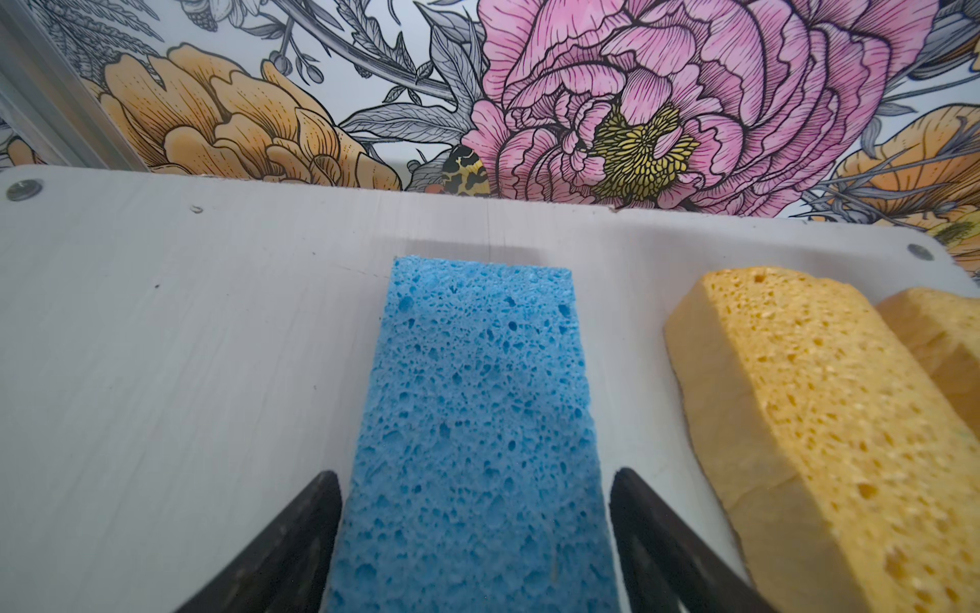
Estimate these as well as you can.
(1) If this photo were printed on thin paper and viewed through the back against a light, would the blue sponge appear to the right or left of the orange sponges?
Solution: right
(2) Looking from the camera, should the label 'the orange sponges is on the left of the blue sponge' be rejected?
Solution: yes
